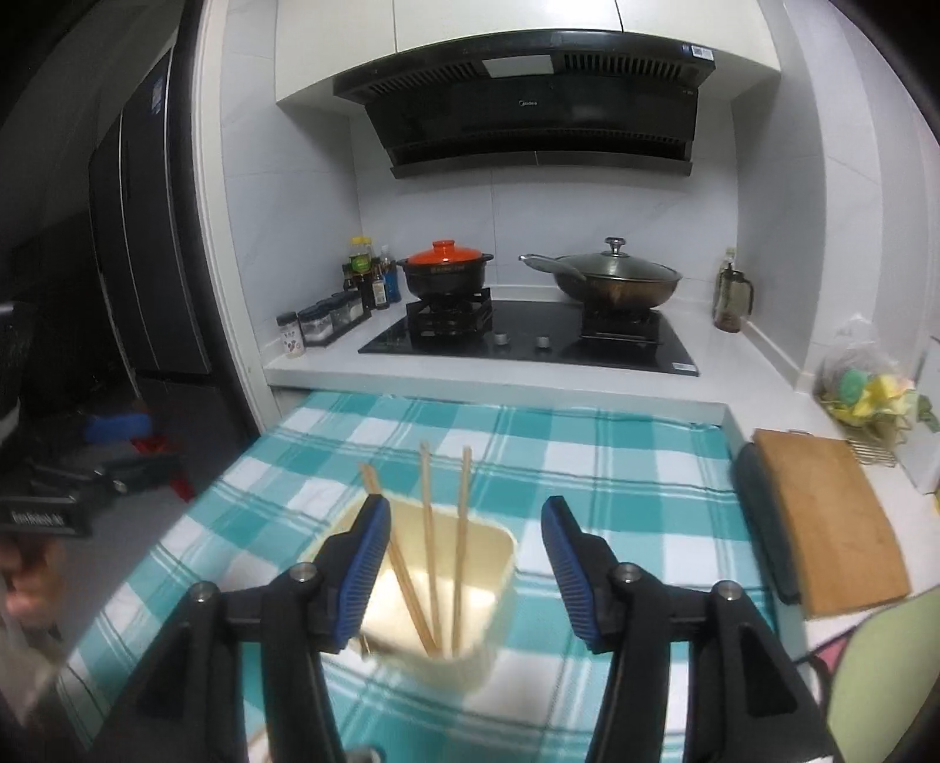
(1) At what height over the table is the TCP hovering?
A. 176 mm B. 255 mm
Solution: B
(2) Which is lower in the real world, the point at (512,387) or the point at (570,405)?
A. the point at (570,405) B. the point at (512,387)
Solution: A
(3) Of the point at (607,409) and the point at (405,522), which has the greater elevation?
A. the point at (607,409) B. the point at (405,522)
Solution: B
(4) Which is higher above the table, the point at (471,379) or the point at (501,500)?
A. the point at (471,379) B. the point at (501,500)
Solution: A
